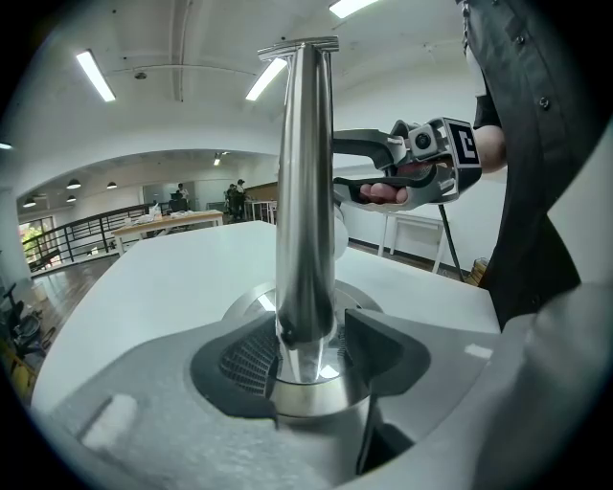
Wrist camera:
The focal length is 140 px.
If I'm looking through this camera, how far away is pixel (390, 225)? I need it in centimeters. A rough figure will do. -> 227 centimeters.
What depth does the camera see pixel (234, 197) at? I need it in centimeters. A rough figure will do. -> 446 centimeters.
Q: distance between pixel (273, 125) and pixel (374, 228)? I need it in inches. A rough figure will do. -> 153 inches.
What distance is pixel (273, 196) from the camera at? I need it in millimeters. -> 4746 millimeters.
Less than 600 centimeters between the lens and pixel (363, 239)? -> Yep.
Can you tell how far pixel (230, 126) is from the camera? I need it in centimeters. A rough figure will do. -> 279 centimeters.
